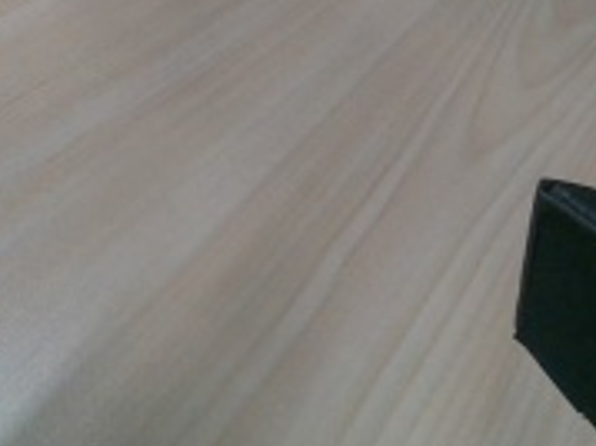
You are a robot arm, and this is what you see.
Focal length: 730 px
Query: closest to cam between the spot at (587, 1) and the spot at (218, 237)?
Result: the spot at (218, 237)
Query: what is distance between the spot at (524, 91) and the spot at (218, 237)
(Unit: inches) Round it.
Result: 5 in
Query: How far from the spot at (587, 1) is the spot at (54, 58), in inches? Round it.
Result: 8 in
